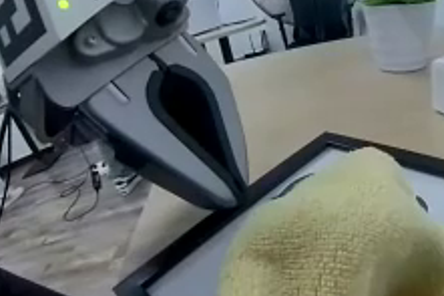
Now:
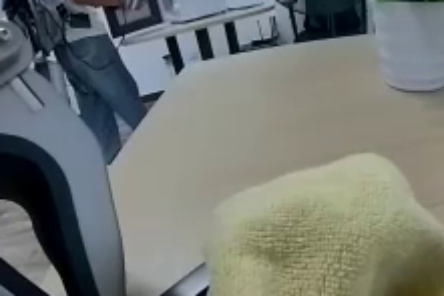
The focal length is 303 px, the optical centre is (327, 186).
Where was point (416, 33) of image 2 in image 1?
[403, 26]
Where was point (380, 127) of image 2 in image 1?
[380, 94]
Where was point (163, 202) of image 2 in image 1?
hidden
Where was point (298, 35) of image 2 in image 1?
[288, 44]
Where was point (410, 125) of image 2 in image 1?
[401, 91]
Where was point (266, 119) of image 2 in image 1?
[293, 97]
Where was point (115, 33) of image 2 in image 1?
hidden
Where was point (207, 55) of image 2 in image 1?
hidden
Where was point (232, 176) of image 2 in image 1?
[279, 128]
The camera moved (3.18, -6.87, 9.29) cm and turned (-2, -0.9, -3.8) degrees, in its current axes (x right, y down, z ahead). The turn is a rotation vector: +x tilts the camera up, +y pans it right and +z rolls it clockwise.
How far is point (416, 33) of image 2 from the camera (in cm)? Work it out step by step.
In image 1: (403, 26)
Lens distortion: too large to triangulate
Depth by eye ≈ 27.7 cm
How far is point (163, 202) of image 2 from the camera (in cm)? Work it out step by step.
In image 1: hidden, so can't triangulate
Depth by eye ≈ 20.9 cm
